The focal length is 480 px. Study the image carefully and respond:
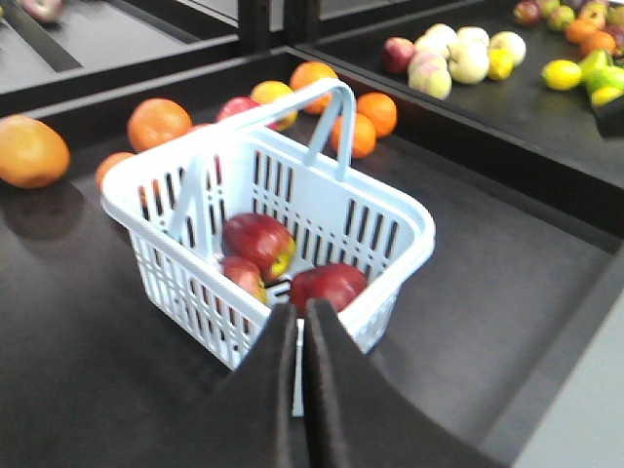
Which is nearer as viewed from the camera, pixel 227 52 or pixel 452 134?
pixel 452 134

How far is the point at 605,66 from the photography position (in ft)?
3.51

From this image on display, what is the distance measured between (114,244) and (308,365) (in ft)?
1.87

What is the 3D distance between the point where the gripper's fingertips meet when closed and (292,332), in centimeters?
2.3

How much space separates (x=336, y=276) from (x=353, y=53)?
2.669ft

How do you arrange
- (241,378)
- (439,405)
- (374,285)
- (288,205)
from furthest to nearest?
(288,205), (439,405), (374,285), (241,378)

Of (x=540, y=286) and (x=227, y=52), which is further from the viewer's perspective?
(x=227, y=52)

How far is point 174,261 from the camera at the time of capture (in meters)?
0.40

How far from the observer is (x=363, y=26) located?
1.27 metres

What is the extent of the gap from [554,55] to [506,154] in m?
0.78

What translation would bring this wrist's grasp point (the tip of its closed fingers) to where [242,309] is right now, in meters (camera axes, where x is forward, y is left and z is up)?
(0.235, 0.043, -0.039)

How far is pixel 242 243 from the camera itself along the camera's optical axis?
20.64 inches

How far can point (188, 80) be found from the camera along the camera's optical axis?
0.88 meters

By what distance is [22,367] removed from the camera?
1.574 feet

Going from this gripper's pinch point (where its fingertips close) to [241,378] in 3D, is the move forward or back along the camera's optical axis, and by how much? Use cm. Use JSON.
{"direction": "back", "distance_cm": 3.8}

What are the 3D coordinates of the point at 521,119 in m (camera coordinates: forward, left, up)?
(0.975, -0.440, 0.191)

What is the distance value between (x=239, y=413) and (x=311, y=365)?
31 mm

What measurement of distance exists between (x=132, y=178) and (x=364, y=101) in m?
0.47

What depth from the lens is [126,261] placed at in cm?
59.9

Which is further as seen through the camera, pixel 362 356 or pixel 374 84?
pixel 374 84

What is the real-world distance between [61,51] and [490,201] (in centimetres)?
93.8

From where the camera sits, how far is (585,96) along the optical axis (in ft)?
3.57

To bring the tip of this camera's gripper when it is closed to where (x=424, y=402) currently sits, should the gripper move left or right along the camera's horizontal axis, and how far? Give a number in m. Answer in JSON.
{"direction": "right", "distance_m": 0.114}

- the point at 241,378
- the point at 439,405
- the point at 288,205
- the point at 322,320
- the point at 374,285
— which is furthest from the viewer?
the point at 288,205

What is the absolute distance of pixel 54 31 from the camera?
1.23 m

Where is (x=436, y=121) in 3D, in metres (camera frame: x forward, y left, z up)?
(0.786, -0.219, 0.152)

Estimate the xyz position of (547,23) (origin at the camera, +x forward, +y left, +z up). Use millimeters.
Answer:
(1531, -773, 600)
